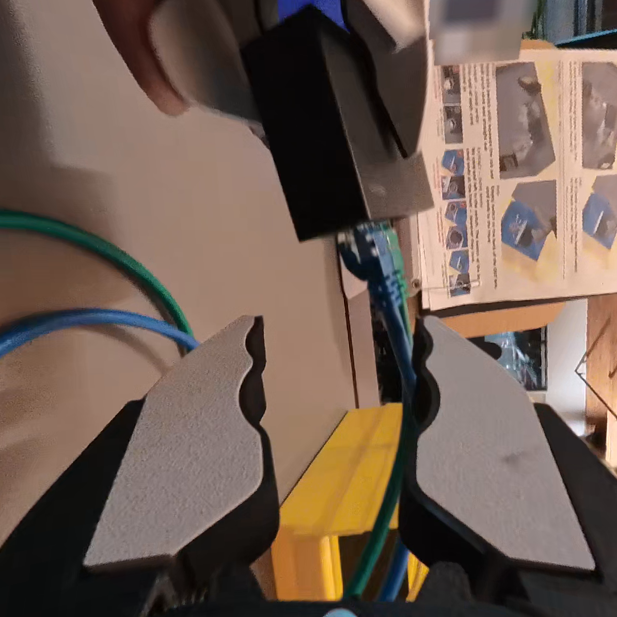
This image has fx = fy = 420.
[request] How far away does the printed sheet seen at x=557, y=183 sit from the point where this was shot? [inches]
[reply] approximately 20.4 inches
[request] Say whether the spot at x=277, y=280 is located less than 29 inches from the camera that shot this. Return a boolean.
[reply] true
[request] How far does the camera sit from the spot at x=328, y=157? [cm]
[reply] approximately 11.6 centimeters
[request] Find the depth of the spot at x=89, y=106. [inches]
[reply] approximately 7.7 inches
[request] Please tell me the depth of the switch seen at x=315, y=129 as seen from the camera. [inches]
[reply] approximately 4.6 inches
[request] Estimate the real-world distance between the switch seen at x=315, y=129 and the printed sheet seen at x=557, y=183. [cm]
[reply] approximately 52.1 centimeters
